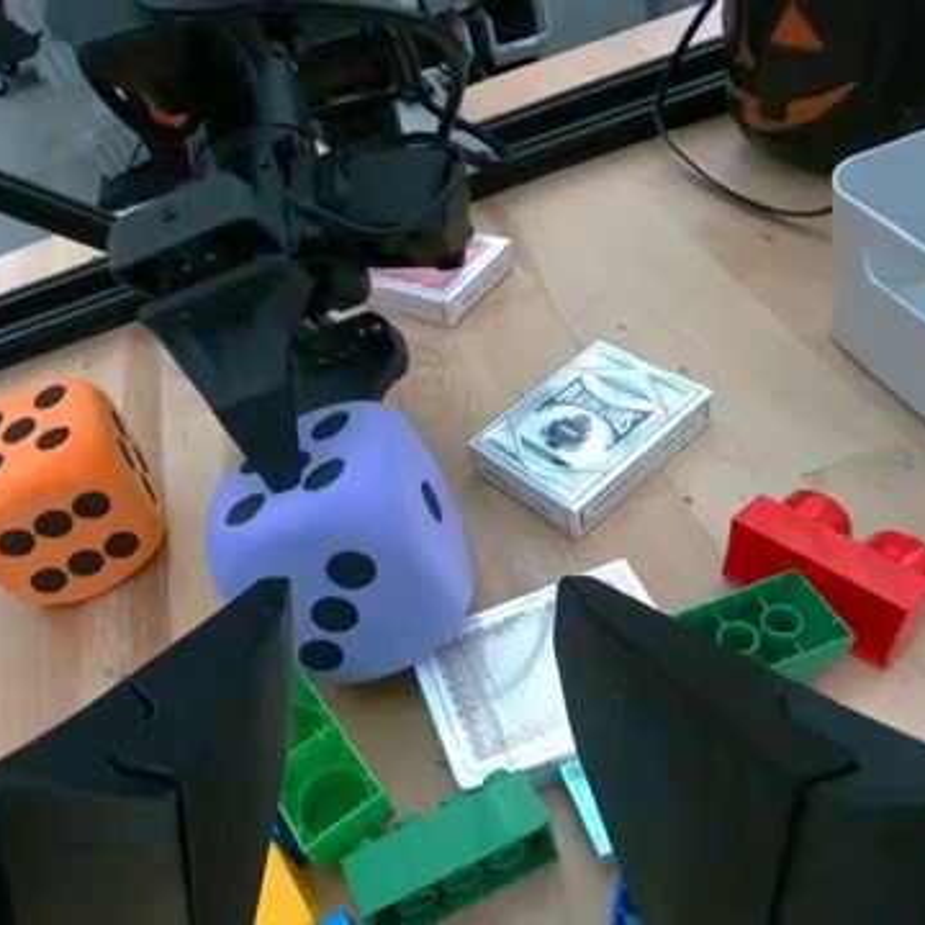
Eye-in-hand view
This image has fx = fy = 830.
Query: How far apart sideways are the gripper tips and the small green brick at (335, 805), and in what direction? I need it in cm.
Result: left 1.4 centimetres
Query: how far do I still have to push forward to be even with the small green brick at (335, 805)
I need it in cm.
Result: 11.8 centimetres
